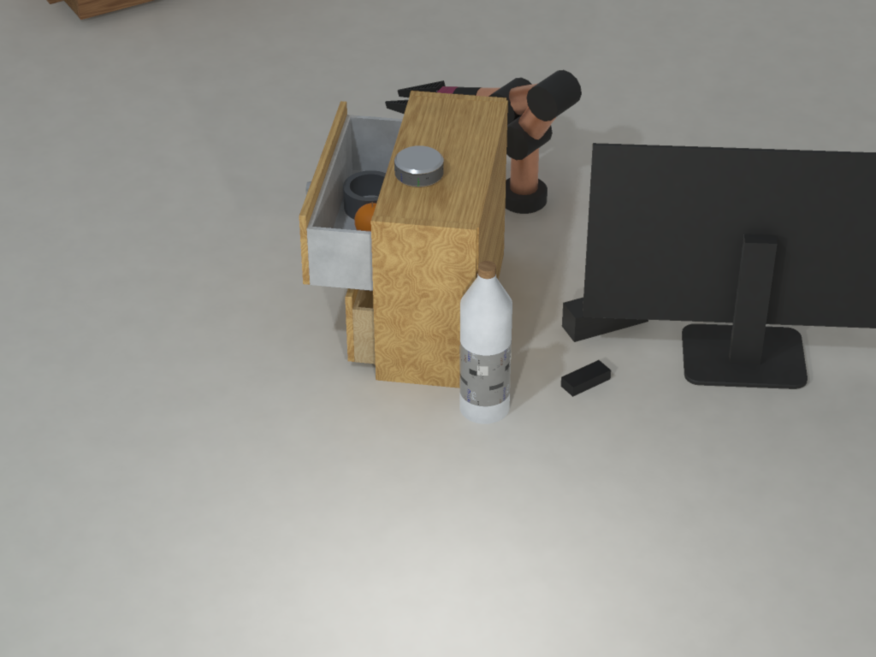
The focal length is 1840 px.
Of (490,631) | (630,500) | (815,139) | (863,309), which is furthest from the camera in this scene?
(815,139)

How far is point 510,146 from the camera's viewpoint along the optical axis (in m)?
3.63

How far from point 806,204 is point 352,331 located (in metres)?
0.82

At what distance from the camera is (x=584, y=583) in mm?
2912

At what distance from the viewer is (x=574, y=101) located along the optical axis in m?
3.54

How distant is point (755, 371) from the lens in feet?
10.84

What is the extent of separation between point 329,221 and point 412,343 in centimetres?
27.7

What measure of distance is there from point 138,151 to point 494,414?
1136 mm

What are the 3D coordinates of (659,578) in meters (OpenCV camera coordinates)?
(0.352, 0.398, 2.920)

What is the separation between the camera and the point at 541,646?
110.62 inches

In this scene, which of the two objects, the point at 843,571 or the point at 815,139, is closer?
the point at 843,571

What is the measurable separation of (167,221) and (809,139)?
1.37 meters

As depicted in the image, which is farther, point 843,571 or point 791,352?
point 791,352

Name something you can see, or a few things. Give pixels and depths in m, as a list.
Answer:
- can (418,166): 3.152 m
- monitor (733,251): 3.199 m

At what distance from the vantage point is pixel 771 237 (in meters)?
3.17

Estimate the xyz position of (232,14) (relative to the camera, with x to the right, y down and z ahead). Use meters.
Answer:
(-0.488, -0.746, 4.357)

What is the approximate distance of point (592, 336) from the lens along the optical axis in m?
3.40

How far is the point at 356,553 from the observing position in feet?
9.73
